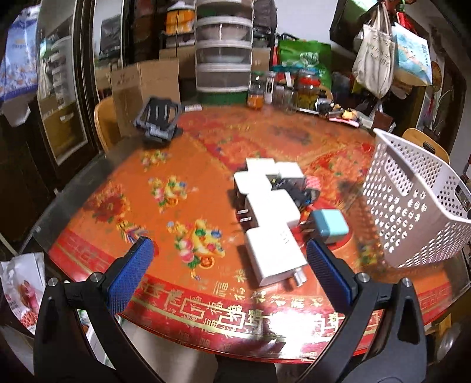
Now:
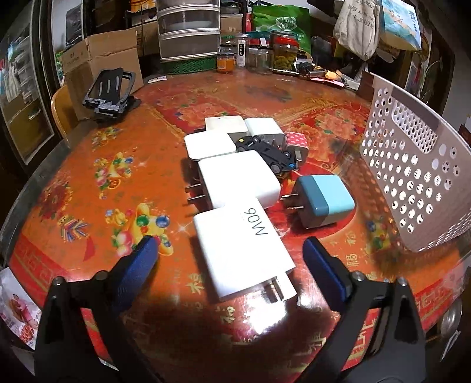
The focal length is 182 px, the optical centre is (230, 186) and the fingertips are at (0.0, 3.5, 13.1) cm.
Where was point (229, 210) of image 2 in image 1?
[269, 228]
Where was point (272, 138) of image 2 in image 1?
[295, 180]
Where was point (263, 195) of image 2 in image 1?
[290, 221]
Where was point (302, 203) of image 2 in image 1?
[313, 228]
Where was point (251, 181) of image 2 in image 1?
[282, 211]
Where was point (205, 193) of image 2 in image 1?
[252, 216]
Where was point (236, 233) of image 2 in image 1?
[274, 243]
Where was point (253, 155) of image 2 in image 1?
[283, 193]
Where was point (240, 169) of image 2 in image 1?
[275, 202]
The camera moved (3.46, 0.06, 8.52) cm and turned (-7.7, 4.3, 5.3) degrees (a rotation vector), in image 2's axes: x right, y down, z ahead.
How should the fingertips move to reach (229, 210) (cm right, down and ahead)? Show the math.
Same point in image 1: (269, 228)
Lens distortion: small
Corrected for the turn = (269, 228) rotated by (7.7, -4.3, -5.3) degrees = (257, 199)
Shift in x = 257 - 229 = 28 px
Pixels from centre = 257 - 230 = 27 px
Depth = (focal length * move right - pixels from centre * move ahead) / shift = (182 * 3.46 - 27 * 8.52) / 28 = (629.72 - 230.04) / 28 = 399.68 / 28 = 14.3 cm
Right of the camera = (x - centre x) * depth / focal length = (229 - 230) * 14.3 / 182 = -0.1 cm
Down from the camera = (y - centre y) * depth / focal length = (210 - 186) * 14.3 / 182 = 1.9 cm
Offset = (right, down, depth) - fingertips = (-0.1, 1.9, 14.3) - (0.0, 3.5, 13.1) = (-0.1, -1.6, 1.2) cm
Would the fingertips close on that exact spot? no
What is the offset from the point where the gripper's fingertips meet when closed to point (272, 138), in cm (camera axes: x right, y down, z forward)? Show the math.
Same point in image 1: (295, 180)
Lens distortion: too large to triangulate
Depth ≈ 23.2 cm
Right of the camera ≈ 5.6 cm
Down from the camera ≈ -6.4 cm
Offset = (right, down, depth) - fingertips = (5.6, -6.4, 23.2) - (0.0, 3.5, 13.1) = (5.6, -9.9, 10.1) cm
Would the fingertips close on that exact spot? no
